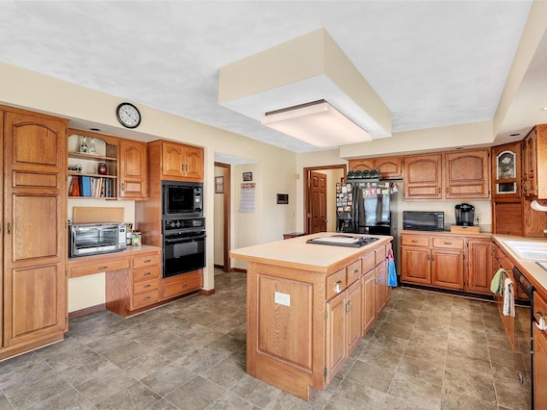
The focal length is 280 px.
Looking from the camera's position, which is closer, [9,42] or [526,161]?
[9,42]

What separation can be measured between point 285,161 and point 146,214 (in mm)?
3057

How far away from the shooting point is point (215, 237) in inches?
226

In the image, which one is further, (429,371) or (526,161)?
(526,161)

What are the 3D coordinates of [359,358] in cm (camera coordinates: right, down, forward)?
(75, 133, 242)

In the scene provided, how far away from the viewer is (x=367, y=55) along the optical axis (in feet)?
7.21

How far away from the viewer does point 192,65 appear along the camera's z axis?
2387 mm

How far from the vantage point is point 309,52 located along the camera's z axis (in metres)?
1.90

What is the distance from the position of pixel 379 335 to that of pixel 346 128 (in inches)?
82.7

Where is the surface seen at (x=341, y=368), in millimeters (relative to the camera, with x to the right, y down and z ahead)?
(547, 1315, 2250)

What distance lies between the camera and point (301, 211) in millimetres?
6134

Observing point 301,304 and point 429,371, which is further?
point 429,371

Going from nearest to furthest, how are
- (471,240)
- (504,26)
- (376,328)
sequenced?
(504,26), (376,328), (471,240)

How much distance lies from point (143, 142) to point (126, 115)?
62cm

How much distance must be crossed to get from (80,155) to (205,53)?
200cm

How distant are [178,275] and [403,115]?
3674 millimetres

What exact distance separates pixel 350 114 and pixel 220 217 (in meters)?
3.79

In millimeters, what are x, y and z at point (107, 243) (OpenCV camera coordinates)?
(-1915, 438, 3197)

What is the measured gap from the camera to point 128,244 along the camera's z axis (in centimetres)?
369

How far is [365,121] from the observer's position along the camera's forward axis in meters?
2.76

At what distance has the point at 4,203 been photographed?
236 centimetres

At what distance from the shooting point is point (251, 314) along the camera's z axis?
2.13 meters

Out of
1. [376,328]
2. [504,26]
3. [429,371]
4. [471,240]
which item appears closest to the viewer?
[504,26]
